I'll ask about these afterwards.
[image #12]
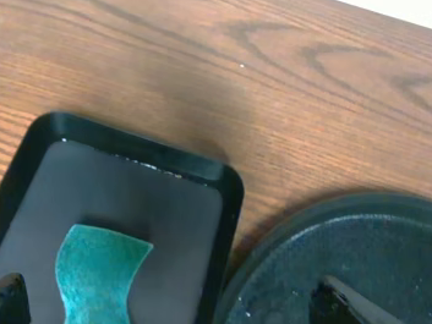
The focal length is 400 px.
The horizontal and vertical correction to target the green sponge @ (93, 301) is six centimetres to the left and fifteen centimetres down.
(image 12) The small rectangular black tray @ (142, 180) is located twenty-seven centimetres from the end effector's fingertips.
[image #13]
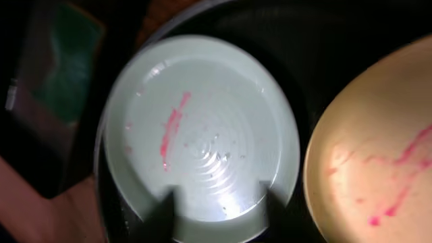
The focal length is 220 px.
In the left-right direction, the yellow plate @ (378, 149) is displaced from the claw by eleven centimetres to the right.
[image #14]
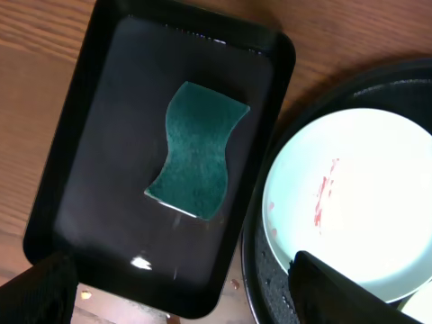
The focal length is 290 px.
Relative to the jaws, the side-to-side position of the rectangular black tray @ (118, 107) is seven centimetres to the left.
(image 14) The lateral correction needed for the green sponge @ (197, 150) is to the right.
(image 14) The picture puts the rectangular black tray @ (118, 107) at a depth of thirty centimetres.
